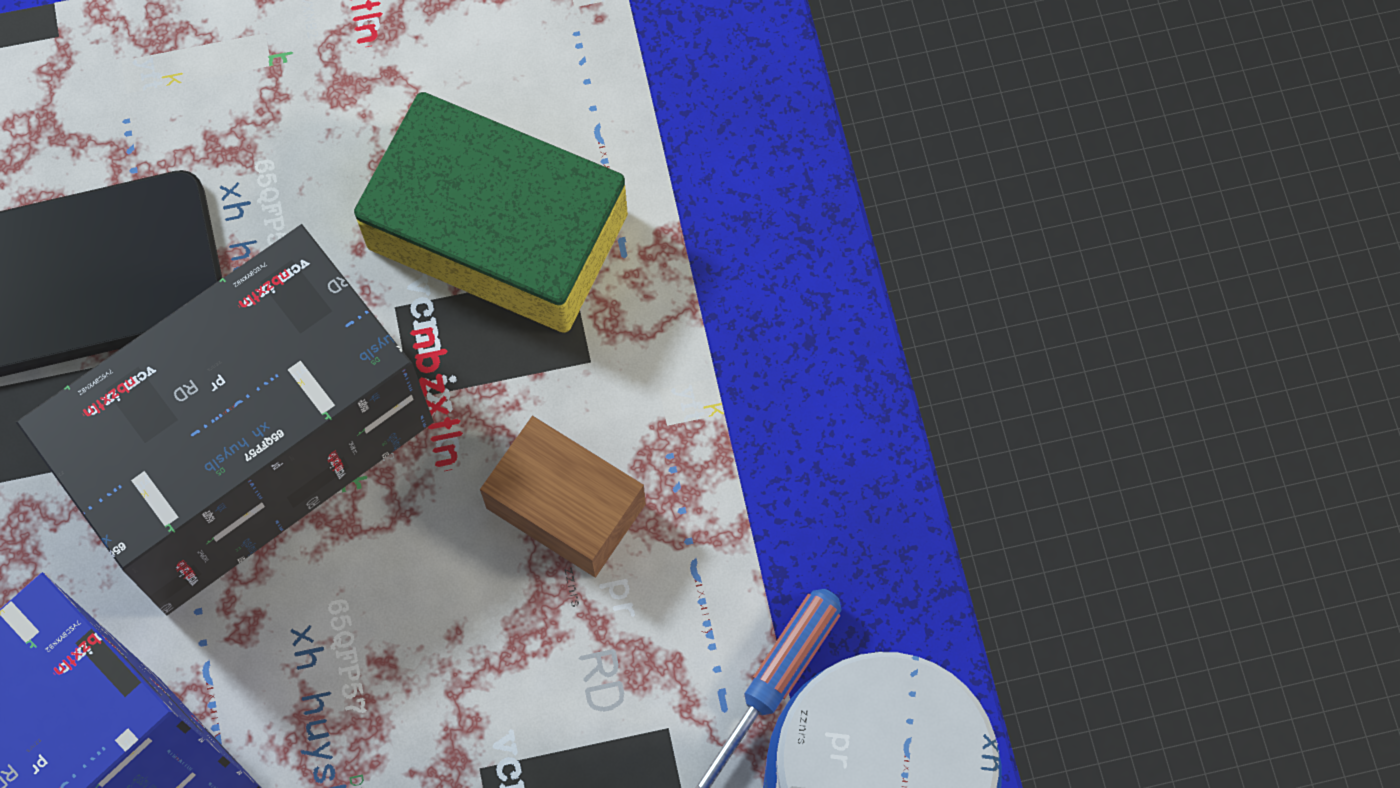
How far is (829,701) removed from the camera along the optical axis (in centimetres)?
72.7

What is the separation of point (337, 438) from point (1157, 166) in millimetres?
1198

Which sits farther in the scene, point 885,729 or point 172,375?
point 172,375

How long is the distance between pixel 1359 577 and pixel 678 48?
102.7 centimetres

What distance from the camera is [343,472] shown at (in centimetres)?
89.1

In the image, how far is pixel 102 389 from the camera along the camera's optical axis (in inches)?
33.23

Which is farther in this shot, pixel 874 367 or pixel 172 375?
pixel 874 367

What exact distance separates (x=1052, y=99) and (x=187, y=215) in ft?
3.732

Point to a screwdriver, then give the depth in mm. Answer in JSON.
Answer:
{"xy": [781, 669], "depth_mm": 867}

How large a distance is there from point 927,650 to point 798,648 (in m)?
0.053

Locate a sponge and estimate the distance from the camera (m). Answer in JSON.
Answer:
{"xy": [492, 211], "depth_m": 0.904}

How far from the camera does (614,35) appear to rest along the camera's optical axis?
0.971 meters

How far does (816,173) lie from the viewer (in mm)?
950

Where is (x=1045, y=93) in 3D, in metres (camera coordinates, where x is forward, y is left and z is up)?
(1.938, -0.294, 0.256)

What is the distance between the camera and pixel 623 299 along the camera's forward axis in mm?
932

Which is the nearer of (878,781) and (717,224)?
(878,781)

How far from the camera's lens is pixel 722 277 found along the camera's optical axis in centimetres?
93.5

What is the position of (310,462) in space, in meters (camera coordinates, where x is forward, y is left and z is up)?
(0.859, 0.147, -0.026)

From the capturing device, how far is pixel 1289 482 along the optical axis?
182.5cm
